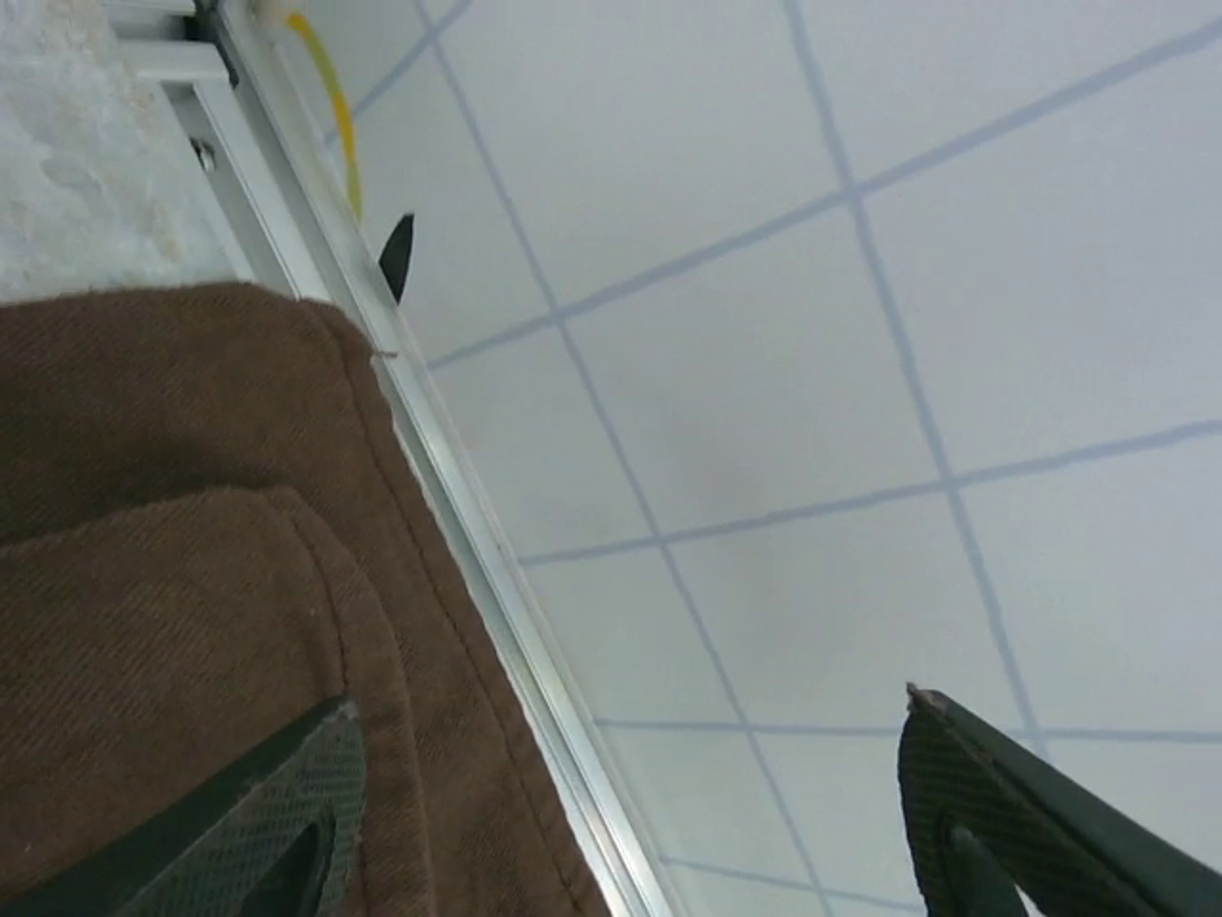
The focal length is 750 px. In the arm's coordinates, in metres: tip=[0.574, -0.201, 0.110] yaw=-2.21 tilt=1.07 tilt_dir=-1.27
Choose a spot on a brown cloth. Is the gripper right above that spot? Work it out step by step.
Brown cloth: pixel (226, 558)
Going straight down, the gripper lands at: (293, 732)
Error right in the picture ≈ -0.025 m
Error up in the picture ≈ 0.032 m
Picture right, in the arm's axes = (cos(yaw), sin(yaw)) = (cos(-2.21), sin(-2.21)) = (-0.597, -0.803)
Picture up, in the arm's axes = (-sin(yaw), cos(yaw)) = (0.803, -0.597)
Move = error right × picture right + error up × picture up = -0.025 × (-0.597, -0.803) + 0.032 × (0.803, -0.597) = (0.041, 0.001) m
Goal = tip + move = (0.574, -0.201) + (0.041, 0.001) = (0.615, -0.200) m
Distance to move = √(0.041² + 0.001²) = 0.041 m
Lined up (within 0.02 m)? 0.041 ≥ 0.02, so no
